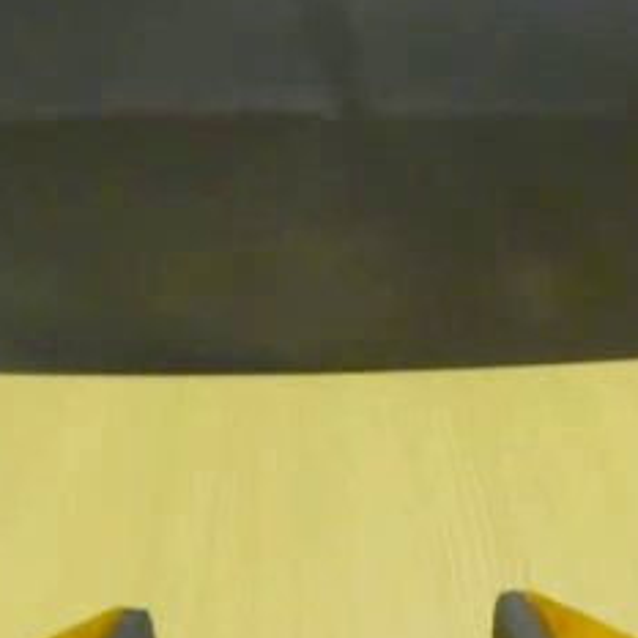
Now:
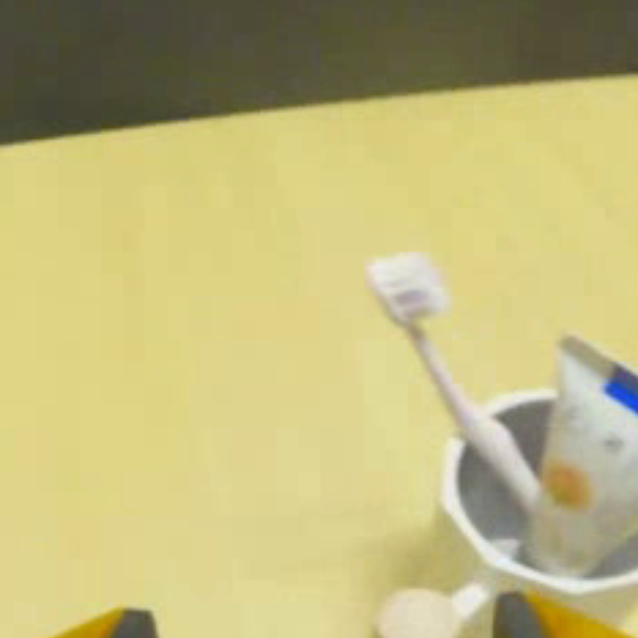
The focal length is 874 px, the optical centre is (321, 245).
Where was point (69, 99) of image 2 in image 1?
[153, 326]
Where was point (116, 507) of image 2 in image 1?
out of view
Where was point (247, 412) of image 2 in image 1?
out of view
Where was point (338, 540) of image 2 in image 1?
out of view
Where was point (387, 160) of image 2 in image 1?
[473, 434]
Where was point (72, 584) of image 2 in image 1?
out of view
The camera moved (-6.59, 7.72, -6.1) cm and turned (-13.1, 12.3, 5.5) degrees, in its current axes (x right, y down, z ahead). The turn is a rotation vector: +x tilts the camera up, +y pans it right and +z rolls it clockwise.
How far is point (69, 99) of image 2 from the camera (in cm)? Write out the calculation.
In image 1: (153, 326)
Lens distortion: too large to triangulate
Depth ≈ 69.4 cm
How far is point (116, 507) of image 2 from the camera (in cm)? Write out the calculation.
In image 1: out of view, so can't triangulate
Depth ≈ 38.2 cm
